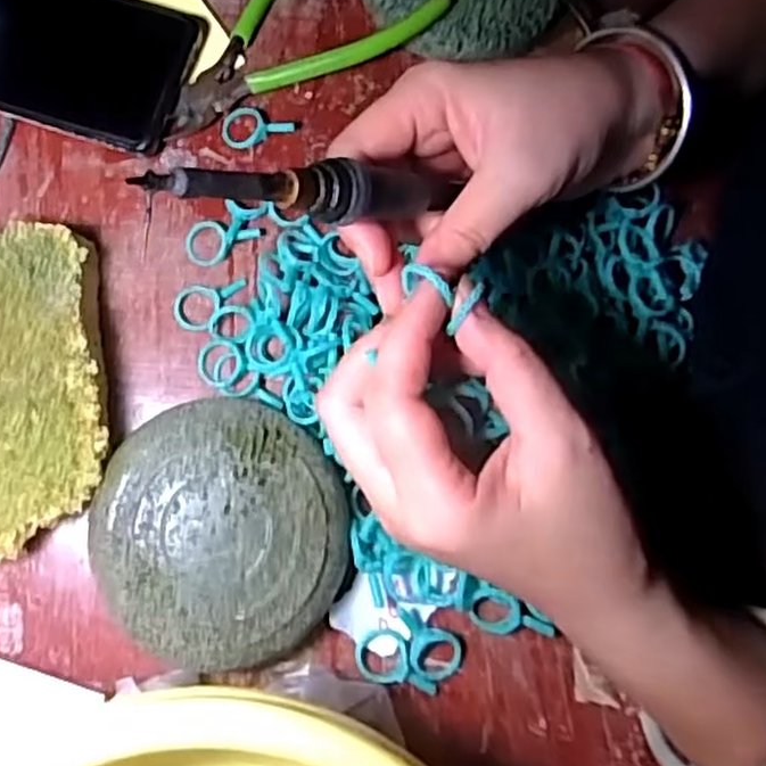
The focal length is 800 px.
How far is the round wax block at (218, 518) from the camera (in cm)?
33.5
